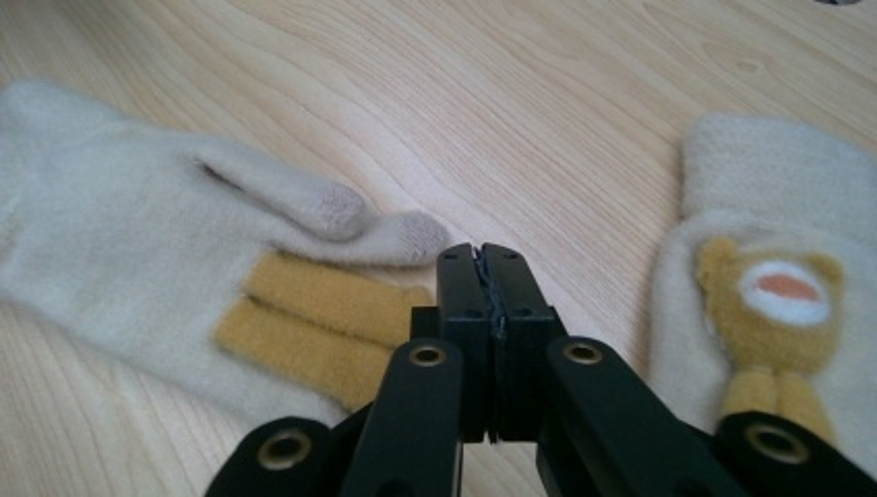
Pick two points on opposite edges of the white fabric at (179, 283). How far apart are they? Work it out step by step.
Real size ≈ 8.0 cm
Opposite edges: (147, 369), (232, 144)
Apparent size = √((232 - 147)² + (369 - 144)²) = 241 px
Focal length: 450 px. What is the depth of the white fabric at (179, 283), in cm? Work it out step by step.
Depth = focal length · real size / apparent size = 450 · 8.0 / 241 = 14.9 cm
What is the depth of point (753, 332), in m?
0.134
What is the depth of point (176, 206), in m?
0.146
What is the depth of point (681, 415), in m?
0.143
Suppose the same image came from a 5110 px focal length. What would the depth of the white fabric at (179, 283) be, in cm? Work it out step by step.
Depth = focal length · real size / apparent size = 5110 · 8.0 / 241 = 169.6 cm
